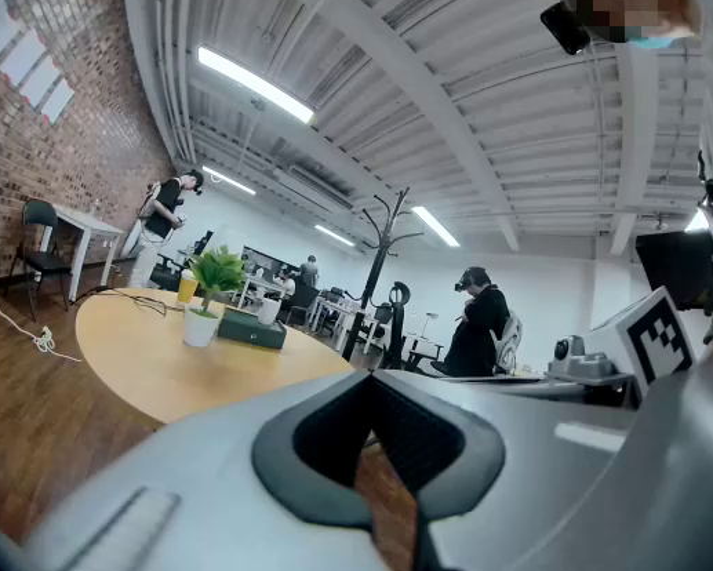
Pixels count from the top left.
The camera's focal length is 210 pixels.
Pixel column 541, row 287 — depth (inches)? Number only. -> 108
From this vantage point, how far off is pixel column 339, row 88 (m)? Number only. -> 1.68
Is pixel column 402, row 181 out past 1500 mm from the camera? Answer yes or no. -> yes
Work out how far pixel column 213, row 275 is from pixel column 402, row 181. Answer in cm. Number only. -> 327
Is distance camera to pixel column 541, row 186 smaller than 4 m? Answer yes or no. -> yes
